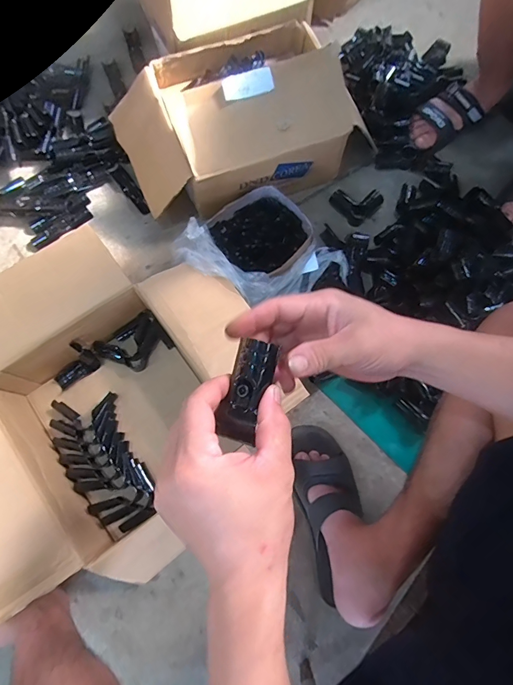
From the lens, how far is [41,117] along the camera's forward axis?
835mm

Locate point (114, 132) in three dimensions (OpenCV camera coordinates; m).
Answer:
(-0.303, -0.449, 0.833)

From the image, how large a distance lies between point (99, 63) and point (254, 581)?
114.4 cm

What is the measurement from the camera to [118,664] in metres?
0.62

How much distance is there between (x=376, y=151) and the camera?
834mm

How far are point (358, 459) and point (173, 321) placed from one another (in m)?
0.40

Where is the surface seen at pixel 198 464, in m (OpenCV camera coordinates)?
(-0.036, 0.075, 0.240)

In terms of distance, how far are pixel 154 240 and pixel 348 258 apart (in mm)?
397

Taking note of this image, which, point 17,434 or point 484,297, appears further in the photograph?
point 484,297

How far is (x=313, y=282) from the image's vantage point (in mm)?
737

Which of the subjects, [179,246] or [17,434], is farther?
[179,246]

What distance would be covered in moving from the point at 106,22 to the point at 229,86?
579mm

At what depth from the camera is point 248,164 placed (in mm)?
719

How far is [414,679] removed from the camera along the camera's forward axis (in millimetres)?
381

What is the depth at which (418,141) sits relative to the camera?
836mm

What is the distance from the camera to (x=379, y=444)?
0.70 m

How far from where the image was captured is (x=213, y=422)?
266 millimetres

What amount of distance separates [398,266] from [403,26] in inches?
29.90

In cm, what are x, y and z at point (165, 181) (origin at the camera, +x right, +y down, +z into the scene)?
(-17.1, -30.3, 73.6)

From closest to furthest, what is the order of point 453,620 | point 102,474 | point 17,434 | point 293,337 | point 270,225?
point 293,337 < point 453,620 < point 17,434 < point 102,474 < point 270,225

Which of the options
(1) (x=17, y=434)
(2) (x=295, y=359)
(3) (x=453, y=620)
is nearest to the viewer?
(2) (x=295, y=359)

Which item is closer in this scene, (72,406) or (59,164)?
(72,406)

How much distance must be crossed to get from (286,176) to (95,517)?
27.51 inches
